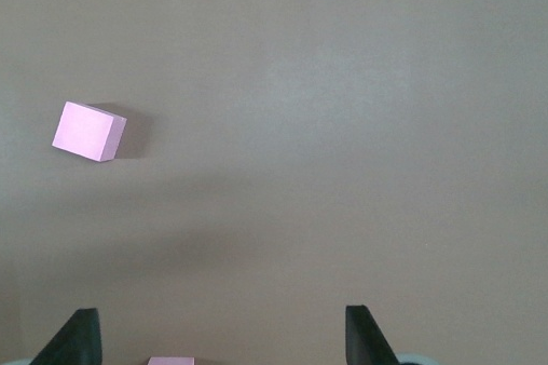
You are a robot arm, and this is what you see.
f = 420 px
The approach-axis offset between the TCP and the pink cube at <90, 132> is 36.4 cm.
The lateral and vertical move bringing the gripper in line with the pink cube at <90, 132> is 18.6 cm to the left and 5.3 cm up.
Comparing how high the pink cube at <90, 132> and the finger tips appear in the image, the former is higher.
